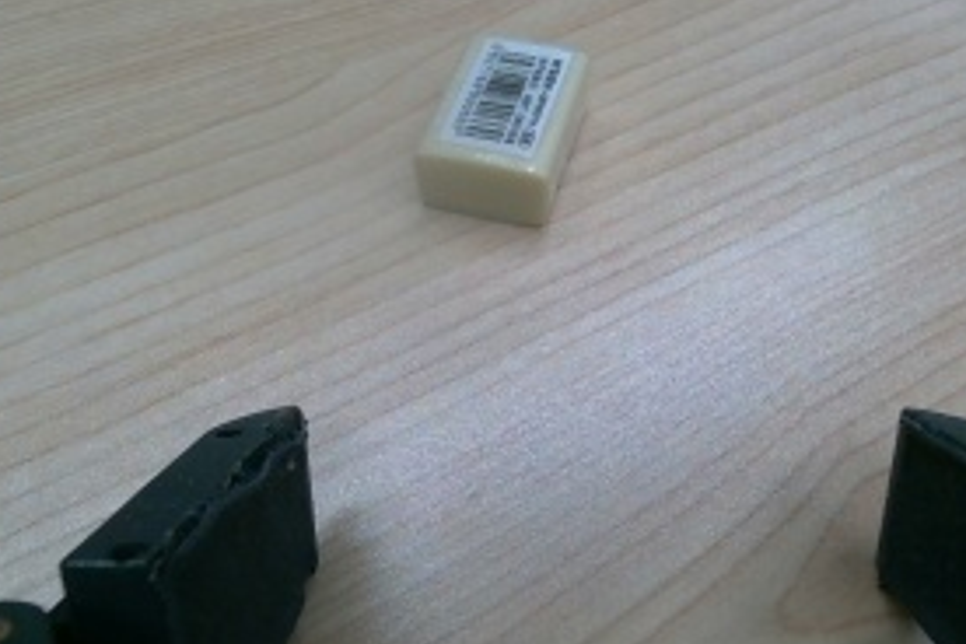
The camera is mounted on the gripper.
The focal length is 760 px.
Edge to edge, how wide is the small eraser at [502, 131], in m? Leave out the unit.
0.022
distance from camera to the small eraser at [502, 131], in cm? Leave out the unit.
12.5
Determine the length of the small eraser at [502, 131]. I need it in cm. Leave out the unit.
3.3
